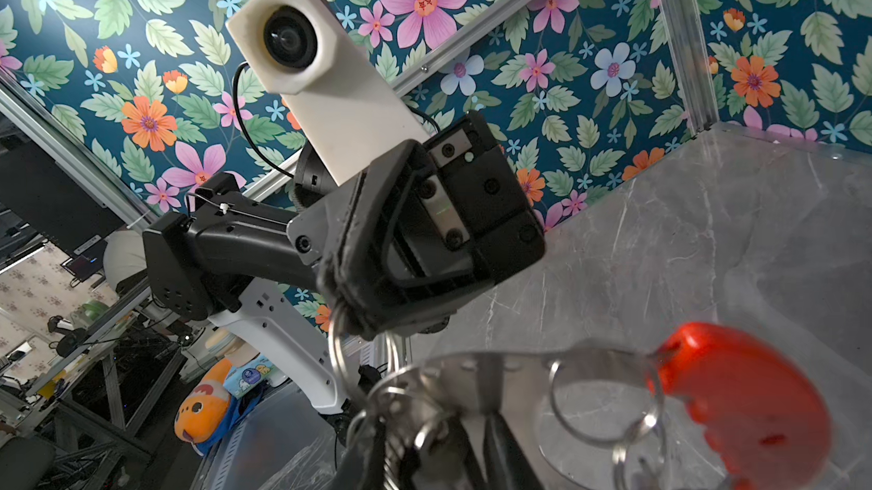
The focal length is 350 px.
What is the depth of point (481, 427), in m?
0.09
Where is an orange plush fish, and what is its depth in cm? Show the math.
Position in the image: (204, 406)
Edge pixels: (192, 392), (226, 412)
Apparent size = sqrt((226 - 192)**2 + (412 - 392)**2) = 39 px
Actual size ~ 9.5 cm
Distance = focal length * actual size / apparent size = 350 * 9.5 / 39 = 85.3 cm
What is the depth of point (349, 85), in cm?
15.3
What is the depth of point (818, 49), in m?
0.47
